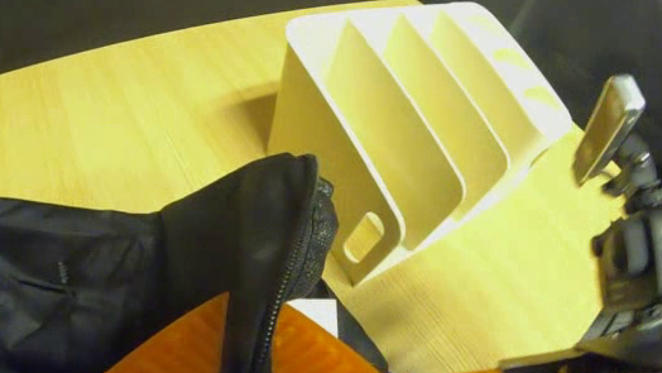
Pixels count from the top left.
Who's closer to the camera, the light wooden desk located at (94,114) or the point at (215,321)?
The point at (215,321)
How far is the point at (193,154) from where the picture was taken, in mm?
467 mm
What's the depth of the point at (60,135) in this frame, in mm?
426 mm
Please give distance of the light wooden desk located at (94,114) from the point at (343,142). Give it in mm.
346 mm
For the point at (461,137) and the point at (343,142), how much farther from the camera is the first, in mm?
91 mm
